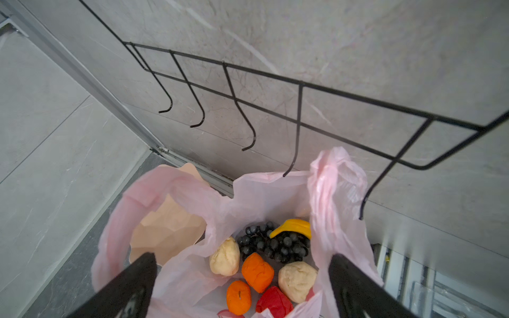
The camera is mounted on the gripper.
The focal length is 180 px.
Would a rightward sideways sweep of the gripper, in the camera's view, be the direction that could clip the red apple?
Yes
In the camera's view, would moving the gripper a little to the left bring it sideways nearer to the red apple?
No
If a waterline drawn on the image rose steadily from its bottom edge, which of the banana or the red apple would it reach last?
The banana
